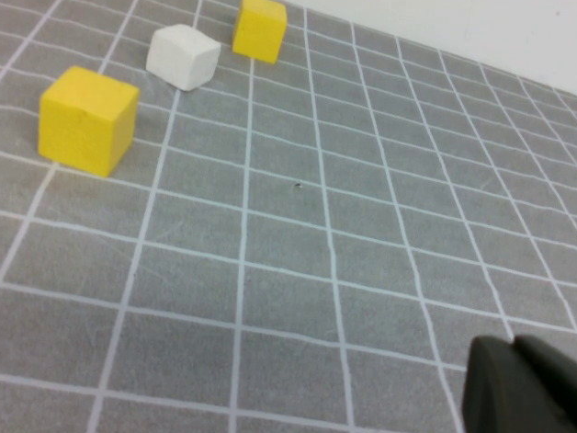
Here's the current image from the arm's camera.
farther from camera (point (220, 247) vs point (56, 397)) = point (220, 247)
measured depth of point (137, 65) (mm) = 336
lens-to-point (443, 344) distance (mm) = 260
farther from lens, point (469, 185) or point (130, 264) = point (469, 185)
